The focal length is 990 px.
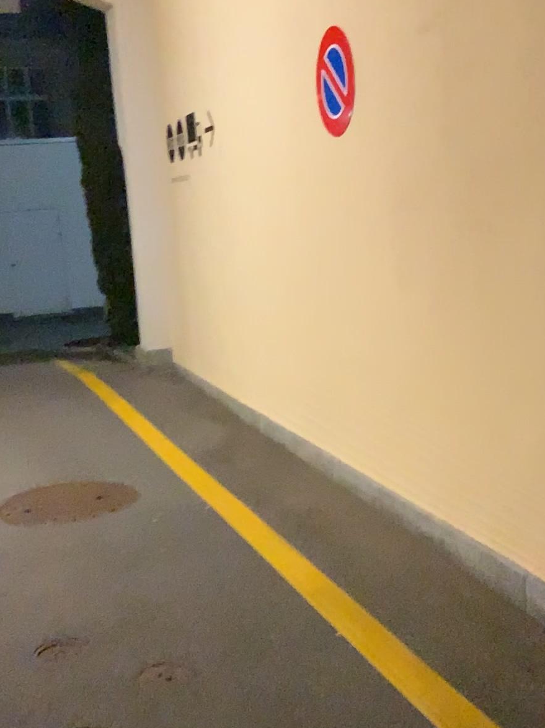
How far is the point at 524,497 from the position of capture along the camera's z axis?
3.56m

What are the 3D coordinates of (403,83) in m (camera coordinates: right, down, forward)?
(0.53, -1.14, 4.07)

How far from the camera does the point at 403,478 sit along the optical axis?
4.58 m

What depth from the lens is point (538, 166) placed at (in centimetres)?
323

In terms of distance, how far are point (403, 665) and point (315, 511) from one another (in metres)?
1.61

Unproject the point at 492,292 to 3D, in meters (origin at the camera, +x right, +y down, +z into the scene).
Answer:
(0.79, -0.26, 3.61)

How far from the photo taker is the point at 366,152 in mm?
4544

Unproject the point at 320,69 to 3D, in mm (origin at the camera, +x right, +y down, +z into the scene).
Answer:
(234, -1453, 4923)

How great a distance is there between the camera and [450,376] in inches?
158

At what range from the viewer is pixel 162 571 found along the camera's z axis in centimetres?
408

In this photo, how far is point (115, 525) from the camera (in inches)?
185

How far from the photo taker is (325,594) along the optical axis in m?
3.74

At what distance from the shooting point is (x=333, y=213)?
503cm
